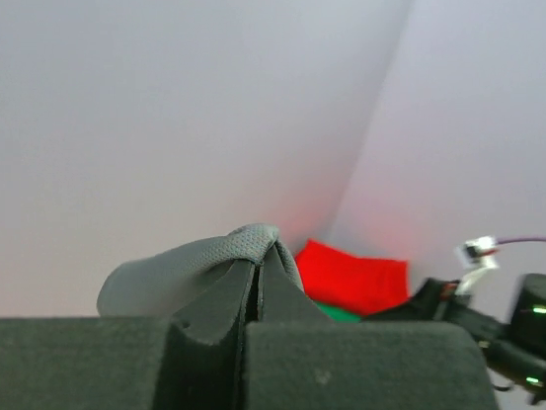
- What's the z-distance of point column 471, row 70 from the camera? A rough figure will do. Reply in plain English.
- In this image, the depth of point column 471, row 70 is roughly 71 centimeters.
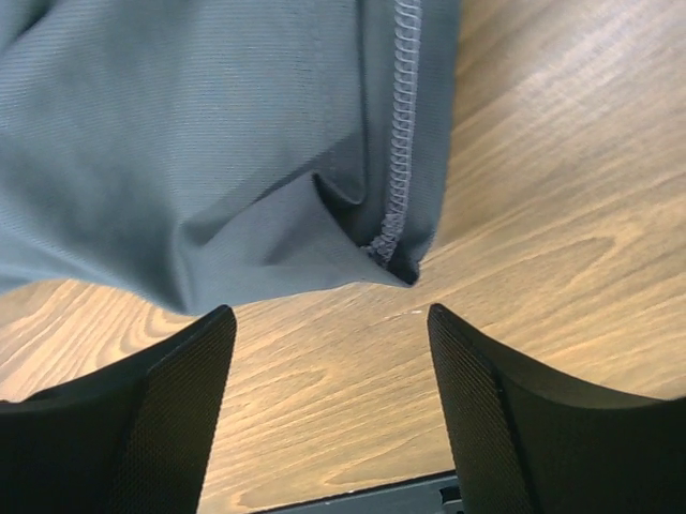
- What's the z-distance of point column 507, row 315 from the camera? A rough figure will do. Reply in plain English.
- In this image, the depth of point column 507, row 315 is roughly 18 centimeters.
